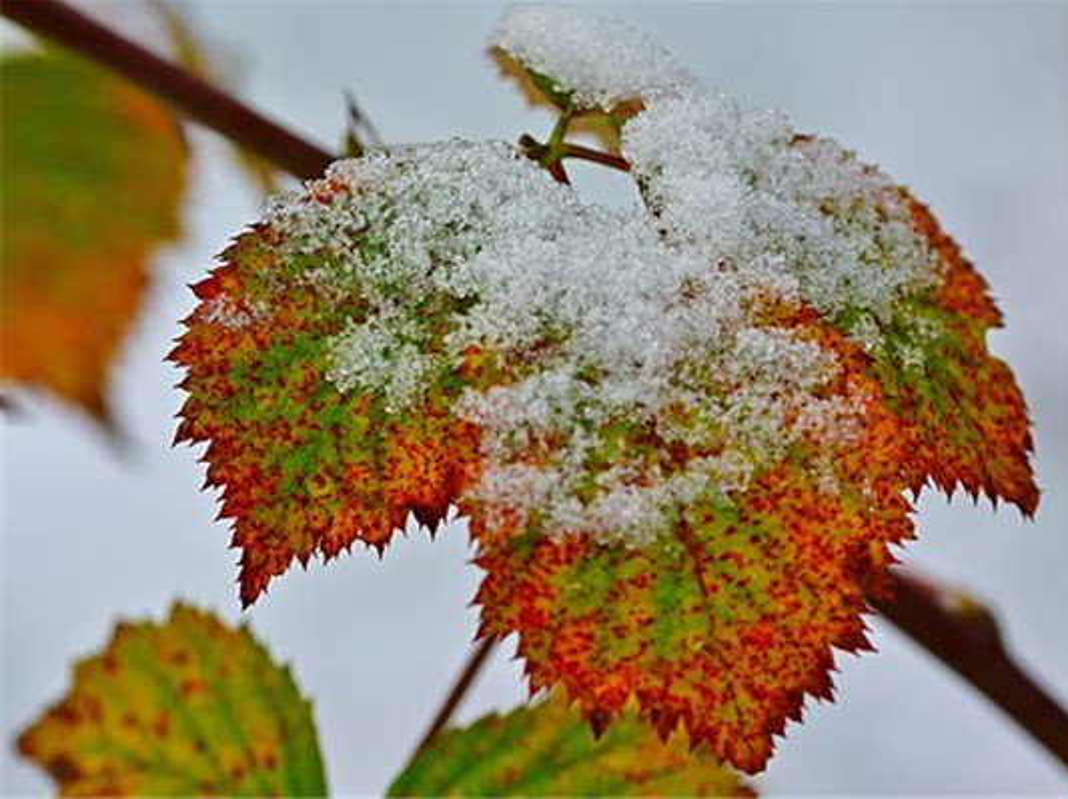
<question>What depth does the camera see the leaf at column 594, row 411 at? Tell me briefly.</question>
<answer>The camera sees the leaf at column 594, row 411 at a depth of 20.6 centimetres.</answer>
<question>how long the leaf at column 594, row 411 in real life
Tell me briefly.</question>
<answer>The object referred to as the leaf at column 594, row 411 is roughly 6.5 centimetres long.</answer>
